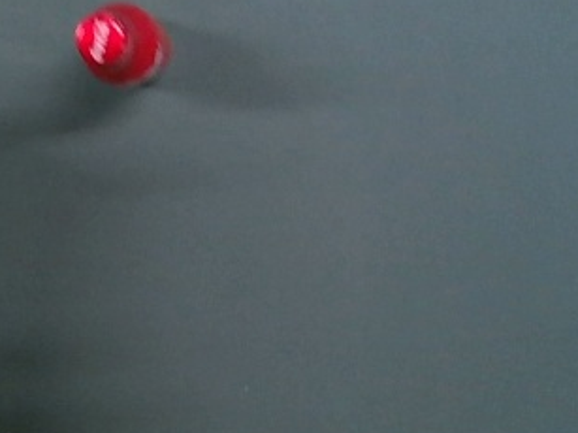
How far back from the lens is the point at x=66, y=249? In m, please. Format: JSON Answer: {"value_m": 0.583}
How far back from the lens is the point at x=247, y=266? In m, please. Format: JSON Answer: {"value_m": 0.605}
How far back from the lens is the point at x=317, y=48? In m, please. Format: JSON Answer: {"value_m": 0.581}
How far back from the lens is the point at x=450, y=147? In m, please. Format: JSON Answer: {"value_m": 0.609}
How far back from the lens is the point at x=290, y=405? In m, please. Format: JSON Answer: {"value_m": 0.631}
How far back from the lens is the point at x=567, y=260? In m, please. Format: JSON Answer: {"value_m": 0.639}
